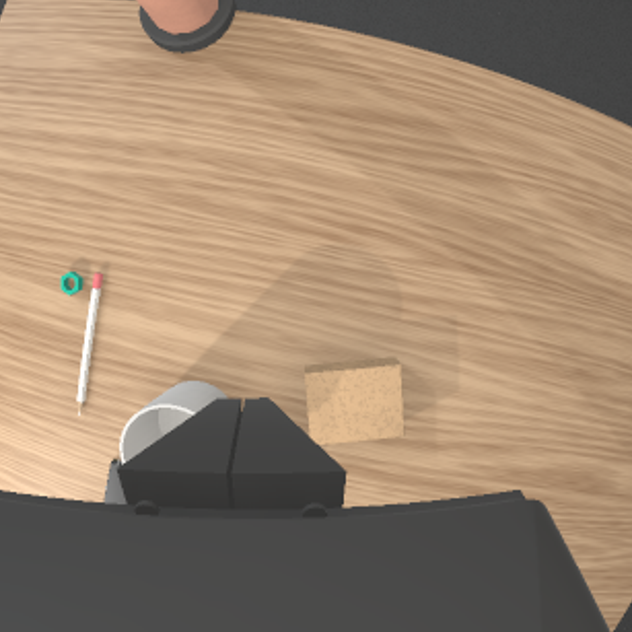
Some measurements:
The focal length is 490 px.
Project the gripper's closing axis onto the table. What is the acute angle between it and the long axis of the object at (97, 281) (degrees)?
77 deg.
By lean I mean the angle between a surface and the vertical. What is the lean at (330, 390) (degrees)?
90 deg.
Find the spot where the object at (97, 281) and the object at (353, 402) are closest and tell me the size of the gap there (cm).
19.8 centimeters.
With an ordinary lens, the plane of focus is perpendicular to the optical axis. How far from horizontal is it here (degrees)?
7 deg.
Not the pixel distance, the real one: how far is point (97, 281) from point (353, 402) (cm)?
25.2 centimeters.
